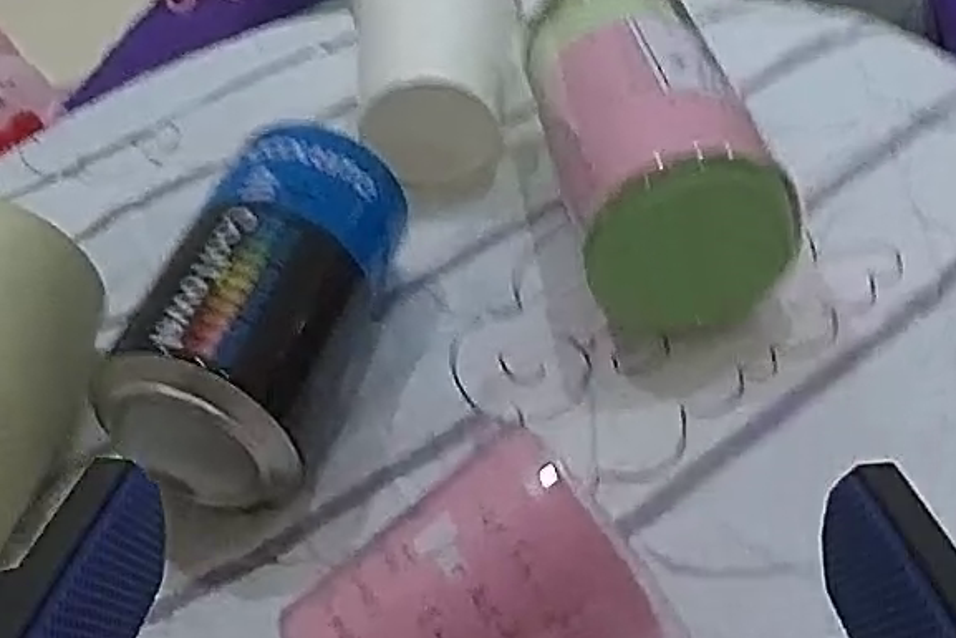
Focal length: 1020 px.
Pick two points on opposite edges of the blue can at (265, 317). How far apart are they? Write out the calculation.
True size ≈ 6.2 cm
Edge pixels: (170, 257), (354, 373)
Size in pixels = √((354 - 170)² + (373 - 257)²) = 218 px
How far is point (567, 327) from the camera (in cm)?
31.6
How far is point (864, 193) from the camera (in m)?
0.34
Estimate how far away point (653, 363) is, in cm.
29.7
